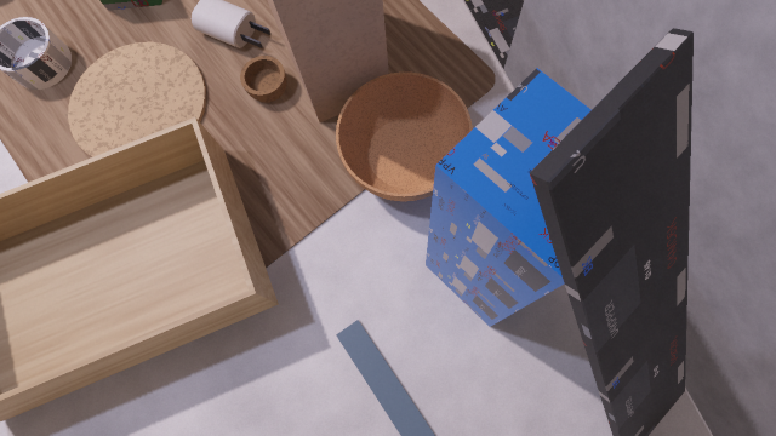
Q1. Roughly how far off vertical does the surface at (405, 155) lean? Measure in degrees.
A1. 90°

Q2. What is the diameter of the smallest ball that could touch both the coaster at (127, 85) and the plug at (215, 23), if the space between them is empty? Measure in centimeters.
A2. 2.0 cm

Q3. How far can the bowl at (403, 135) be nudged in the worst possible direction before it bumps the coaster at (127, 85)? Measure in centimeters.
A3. 11.3 cm

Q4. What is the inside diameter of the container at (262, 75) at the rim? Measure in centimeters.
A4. 2.6 cm

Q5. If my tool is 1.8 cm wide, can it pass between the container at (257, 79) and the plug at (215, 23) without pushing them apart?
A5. no

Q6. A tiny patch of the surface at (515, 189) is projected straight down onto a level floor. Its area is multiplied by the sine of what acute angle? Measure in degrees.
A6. 90°

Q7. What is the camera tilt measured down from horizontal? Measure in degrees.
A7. 73°

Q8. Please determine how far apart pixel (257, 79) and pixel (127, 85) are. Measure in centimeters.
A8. 10.0 cm

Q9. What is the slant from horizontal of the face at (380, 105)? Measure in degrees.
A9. 55°

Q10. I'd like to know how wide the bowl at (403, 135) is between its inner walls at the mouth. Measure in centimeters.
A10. 8.5 cm

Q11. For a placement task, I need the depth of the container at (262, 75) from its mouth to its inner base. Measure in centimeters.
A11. 1.1 cm

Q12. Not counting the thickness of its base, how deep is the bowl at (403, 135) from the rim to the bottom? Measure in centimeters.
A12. 3.3 cm

